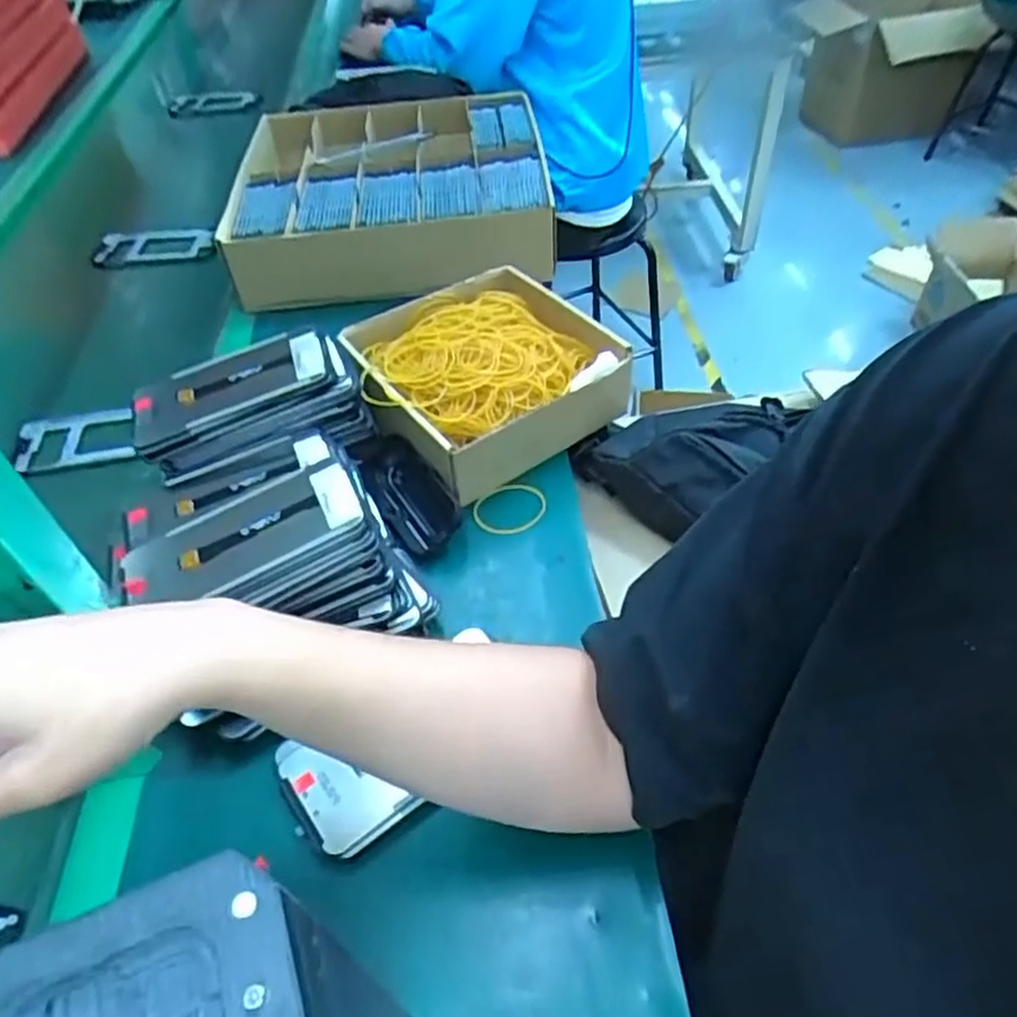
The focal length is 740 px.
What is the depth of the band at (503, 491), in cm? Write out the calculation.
Edge pixels: (471, 510), (546, 510)
Real size: about 6.1 cm
Size in pixels = 546 - 471 = 75 px
Depth = focal length * real size / size in pixels = 740 * 6.1 / 75 = 60.2 cm
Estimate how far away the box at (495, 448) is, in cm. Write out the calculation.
Edge pixels: (380, 428), (604, 327)
Real size: about 21.6 cm
Size in pixels = sqrt((604 - 380)^2 + (428 - 327)^2) = 246 px
Depth = focal length * real size / size in pixels = 740 * 21.6 / 246 = 65.0 cm
